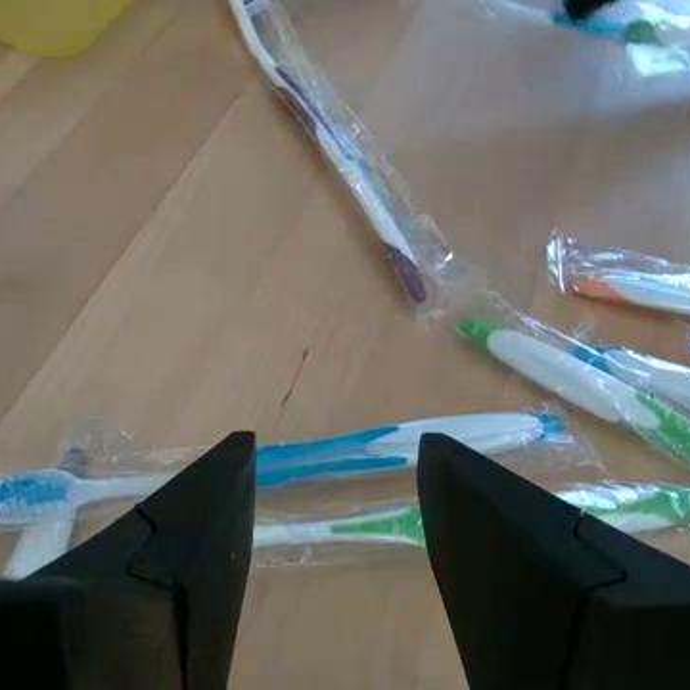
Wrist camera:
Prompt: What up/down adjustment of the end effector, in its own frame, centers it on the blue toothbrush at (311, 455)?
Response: 3.6 cm down.

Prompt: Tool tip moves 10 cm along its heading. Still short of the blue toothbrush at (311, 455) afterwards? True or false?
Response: False.

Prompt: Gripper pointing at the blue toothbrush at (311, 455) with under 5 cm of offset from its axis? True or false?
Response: True.

